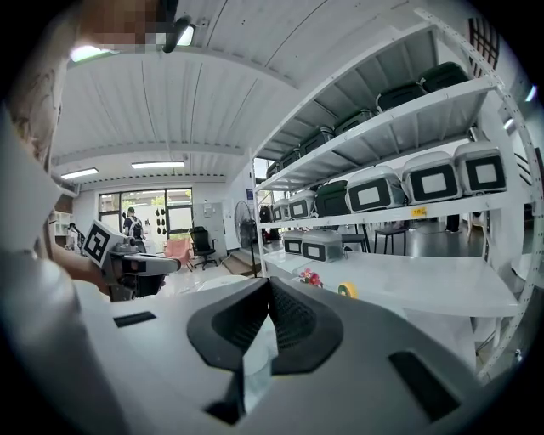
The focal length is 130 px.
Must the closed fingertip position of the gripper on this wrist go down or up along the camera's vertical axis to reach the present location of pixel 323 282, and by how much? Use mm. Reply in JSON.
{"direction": "down", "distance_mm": 352}

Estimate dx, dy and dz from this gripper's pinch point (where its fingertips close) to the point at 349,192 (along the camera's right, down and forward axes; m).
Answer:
(0.493, -0.191, 0.617)

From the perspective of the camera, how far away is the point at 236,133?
2466 millimetres

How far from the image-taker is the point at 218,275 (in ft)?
8.541

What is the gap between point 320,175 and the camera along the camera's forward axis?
1.239m

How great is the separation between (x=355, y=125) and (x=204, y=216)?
13.934 feet

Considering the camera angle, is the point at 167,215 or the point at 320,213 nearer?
the point at 320,213

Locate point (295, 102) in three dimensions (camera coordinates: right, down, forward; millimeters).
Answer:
(382, -1806, 1662)

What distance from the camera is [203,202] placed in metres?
4.174

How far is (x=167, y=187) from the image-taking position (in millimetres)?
3832

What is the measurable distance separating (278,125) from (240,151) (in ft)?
7.751

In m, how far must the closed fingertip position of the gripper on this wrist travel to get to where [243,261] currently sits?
3.153

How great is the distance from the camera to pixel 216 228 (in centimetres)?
396.1

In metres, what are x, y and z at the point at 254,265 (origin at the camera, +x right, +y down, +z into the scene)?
(-0.302, 0.906, 2.183)

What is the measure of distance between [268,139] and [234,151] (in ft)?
7.165

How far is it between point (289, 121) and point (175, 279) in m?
3.609

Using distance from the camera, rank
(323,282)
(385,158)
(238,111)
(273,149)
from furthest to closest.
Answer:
1. (238,111)
2. (273,149)
3. (385,158)
4. (323,282)

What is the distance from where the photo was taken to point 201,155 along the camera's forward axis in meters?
2.995

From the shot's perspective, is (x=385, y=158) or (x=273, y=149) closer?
(x=385, y=158)

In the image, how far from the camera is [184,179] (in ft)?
13.040

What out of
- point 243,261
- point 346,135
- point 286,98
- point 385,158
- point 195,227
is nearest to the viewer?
point 346,135

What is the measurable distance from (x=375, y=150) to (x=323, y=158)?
1.305ft

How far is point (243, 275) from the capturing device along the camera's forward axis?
238.2 cm

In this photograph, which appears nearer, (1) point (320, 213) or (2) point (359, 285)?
(2) point (359, 285)

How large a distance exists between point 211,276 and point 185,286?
600mm

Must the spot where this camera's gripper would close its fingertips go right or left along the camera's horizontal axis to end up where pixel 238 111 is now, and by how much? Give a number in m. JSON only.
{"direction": "left", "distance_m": 0.568}

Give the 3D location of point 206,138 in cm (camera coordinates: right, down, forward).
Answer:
(-140.6, -166.8, 238.7)
